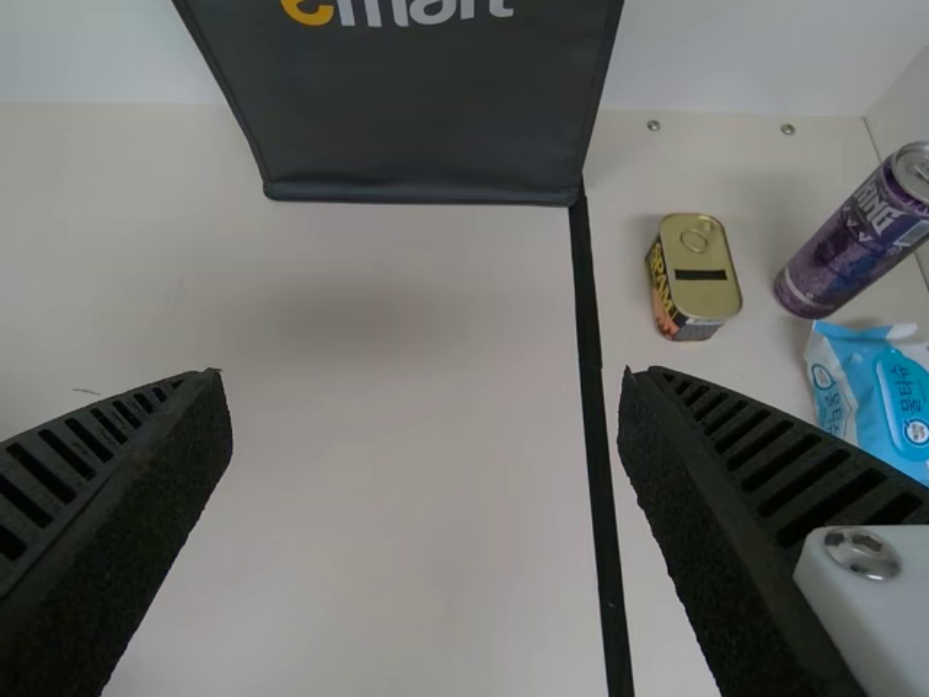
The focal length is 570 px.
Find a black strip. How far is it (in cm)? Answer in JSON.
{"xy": [617, 657], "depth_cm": 38.3}
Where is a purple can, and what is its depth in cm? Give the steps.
Location: (878, 225)
Edge pixels: (841, 209), (896, 265)
Span in pixels = √((896 - 841)² + (265 - 209)²) = 78 px
Physical span ≈ 5.6 cm
Depth = focal length × physical span / span in pixels = 570 × 5.6 / 78 = 40.9 cm
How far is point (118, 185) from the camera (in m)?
0.545
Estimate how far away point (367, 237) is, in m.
0.522
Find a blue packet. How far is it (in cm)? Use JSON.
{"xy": [868, 376], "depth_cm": 41.4}
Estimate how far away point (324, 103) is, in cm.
44.3
